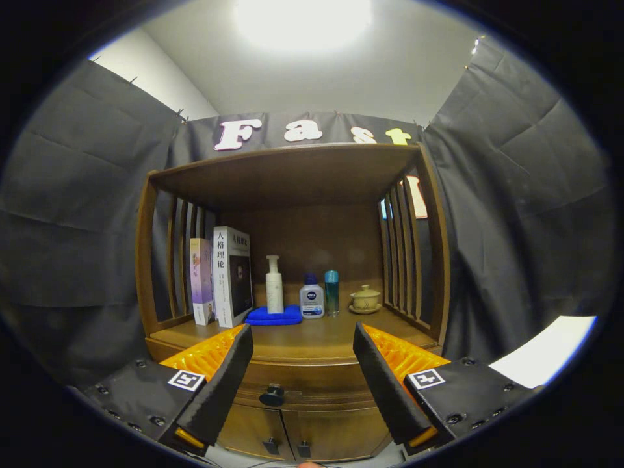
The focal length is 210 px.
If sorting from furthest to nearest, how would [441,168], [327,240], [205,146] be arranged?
[441,168]
[205,146]
[327,240]

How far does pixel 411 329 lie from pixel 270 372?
28.2cm

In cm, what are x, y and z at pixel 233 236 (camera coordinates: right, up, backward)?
(-18.8, -0.7, -48.4)

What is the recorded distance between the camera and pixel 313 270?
0.62 meters

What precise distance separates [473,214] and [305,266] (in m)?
0.96

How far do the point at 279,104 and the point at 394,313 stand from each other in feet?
9.71

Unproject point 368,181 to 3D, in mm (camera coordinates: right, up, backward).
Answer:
(132, 143, -475)

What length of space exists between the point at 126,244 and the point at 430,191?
1.09 m

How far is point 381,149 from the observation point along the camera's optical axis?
1.112 ft

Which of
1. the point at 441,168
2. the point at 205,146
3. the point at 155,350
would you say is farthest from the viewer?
the point at 441,168

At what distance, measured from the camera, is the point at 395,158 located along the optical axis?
36.5cm

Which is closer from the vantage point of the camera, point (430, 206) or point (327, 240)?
point (430, 206)

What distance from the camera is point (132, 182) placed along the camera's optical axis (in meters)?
0.76

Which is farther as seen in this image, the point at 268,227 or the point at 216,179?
the point at 268,227

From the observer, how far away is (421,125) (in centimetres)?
149.7

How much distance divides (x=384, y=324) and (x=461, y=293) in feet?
2.63

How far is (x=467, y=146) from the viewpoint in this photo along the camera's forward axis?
3.129ft

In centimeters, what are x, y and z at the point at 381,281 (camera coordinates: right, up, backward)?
(21.0, -16.0, -60.1)

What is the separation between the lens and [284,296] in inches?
23.85

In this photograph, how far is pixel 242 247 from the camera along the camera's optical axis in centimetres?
53.4

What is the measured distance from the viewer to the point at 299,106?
2357 mm

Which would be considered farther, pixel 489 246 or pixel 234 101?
pixel 234 101

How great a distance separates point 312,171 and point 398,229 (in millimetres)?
251
